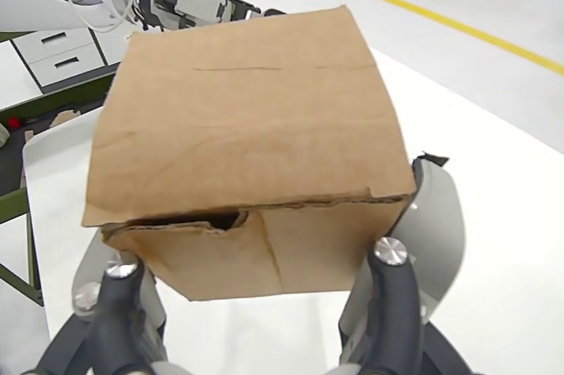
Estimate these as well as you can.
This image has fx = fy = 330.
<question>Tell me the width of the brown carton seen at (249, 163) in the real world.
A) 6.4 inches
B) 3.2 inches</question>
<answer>B) 3.2 inches</answer>
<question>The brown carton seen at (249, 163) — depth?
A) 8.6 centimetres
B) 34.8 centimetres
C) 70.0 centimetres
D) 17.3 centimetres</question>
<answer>A) 8.6 centimetres</answer>
